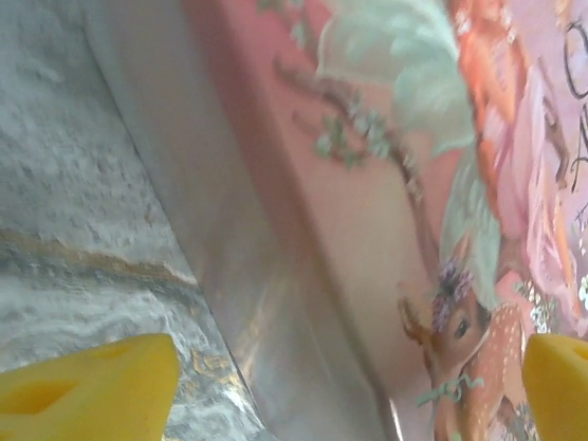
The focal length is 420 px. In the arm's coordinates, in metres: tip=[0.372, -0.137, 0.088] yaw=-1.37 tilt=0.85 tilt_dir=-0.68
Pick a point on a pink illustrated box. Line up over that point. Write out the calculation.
Pink illustrated box: at (403, 147)
Going straight down, the gripper lands at: (349, 357)
Offset right in the picture ≈ 0.002 m
Offset up in the picture ≈ 0.045 m
Picture right, in the arm's axes = (cos(yaw), sin(yaw)) = (cos(-1.37), sin(-1.37)) = (0.199, -0.980)
Picture up, in the arm's axes = (-sin(yaw), cos(yaw)) = (0.980, 0.199)
Move = offset right × picture right + offset up × picture up = 0.002 × (0.199, -0.980) + 0.045 × (0.980, 0.199) = (0.044, 0.007) m
Target = tip + move = (0.372, -0.137) + (0.044, 0.007) = (0.416, -0.130) m
Distance to move = √(0.044² + 0.007²) = 0.045 m
Lined up to begin with (within 0.02 m)? 0.045 ≥ 0.02, so no
